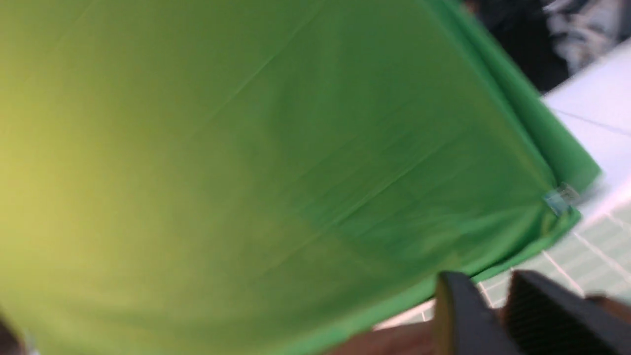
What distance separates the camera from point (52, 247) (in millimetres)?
792

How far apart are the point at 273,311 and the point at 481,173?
415mm

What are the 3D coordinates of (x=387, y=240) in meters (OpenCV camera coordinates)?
(0.098, 0.085, 0.698)

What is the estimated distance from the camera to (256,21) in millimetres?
598

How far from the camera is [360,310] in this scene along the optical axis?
74.8 centimetres

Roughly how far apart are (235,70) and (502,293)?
0.484 metres

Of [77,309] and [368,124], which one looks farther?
[77,309]

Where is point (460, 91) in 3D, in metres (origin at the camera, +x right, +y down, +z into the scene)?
(0.184, -0.128, 0.607)

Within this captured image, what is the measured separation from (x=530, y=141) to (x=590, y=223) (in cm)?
14.9

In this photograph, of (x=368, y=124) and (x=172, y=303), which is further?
(x=172, y=303)

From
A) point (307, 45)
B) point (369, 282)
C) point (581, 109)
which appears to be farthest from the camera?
point (581, 109)

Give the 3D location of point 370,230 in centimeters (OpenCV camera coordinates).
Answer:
(7.2, 6.9, 69.1)

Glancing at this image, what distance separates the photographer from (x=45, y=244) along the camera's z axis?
0.792 meters

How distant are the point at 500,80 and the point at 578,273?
10.92 inches

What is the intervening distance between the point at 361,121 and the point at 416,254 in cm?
23.2

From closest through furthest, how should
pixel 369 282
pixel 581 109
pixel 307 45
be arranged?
pixel 307 45
pixel 369 282
pixel 581 109

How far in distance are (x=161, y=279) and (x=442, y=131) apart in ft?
1.743

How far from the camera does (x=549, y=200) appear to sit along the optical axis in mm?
666

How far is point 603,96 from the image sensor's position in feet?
3.563

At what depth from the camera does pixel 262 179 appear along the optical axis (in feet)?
2.231

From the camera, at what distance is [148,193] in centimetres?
72.1

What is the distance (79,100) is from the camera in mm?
678

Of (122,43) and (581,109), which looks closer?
(122,43)
